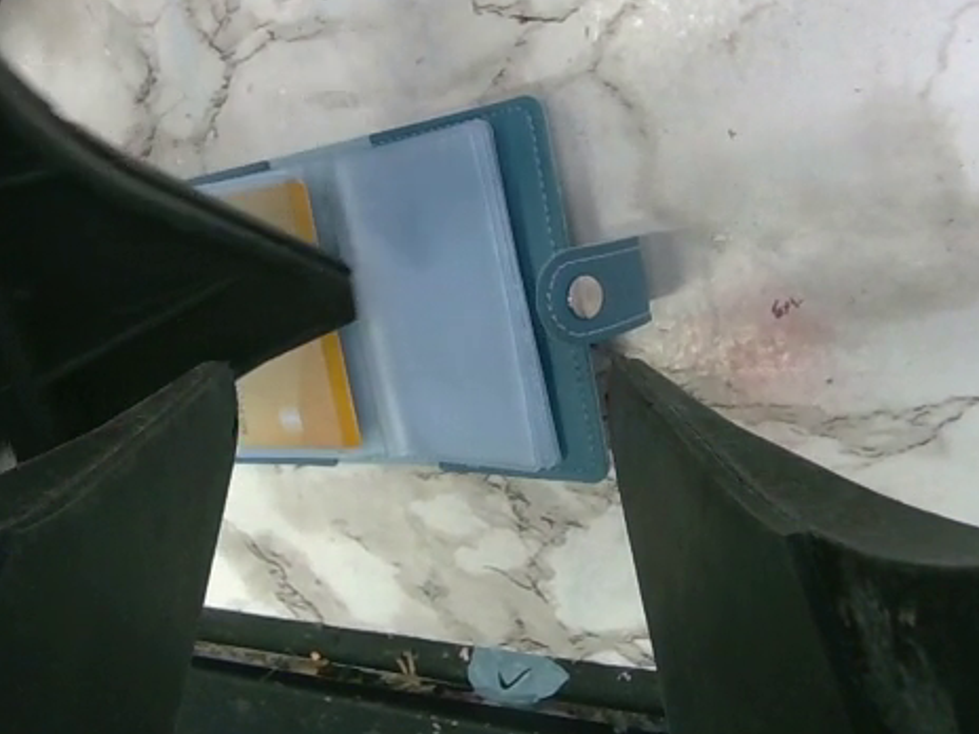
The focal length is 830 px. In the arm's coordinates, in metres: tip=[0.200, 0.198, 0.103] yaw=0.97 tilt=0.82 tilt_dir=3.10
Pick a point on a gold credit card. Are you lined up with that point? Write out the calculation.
Gold credit card: pixel (294, 399)
Where the gripper would land if lowered straight down: (567, 301)
Error right in the image ≈ -0.096 m
Error up in the image ≈ -0.044 m
Image right, in the arm's axes = (cos(yaw), sin(yaw)) = (cos(0.97), sin(0.97)) = (0.565, 0.825)
Image up, in the arm's axes = (-sin(yaw), cos(yaw)) = (-0.825, 0.565)
Move = error right × image right + error up × image up = -0.096 × (0.565, 0.825) + (-0.044) × (-0.825, 0.565) = (-0.018, -0.104) m
Goal = tip + move = (0.200, 0.198) + (-0.018, -0.104) = (0.182, 0.094) m
Length of the move = √((-0.018)² + (-0.104)²) = 0.106 m
Lined up (within 0.02 m)? 0.106 ≥ 0.02, so no
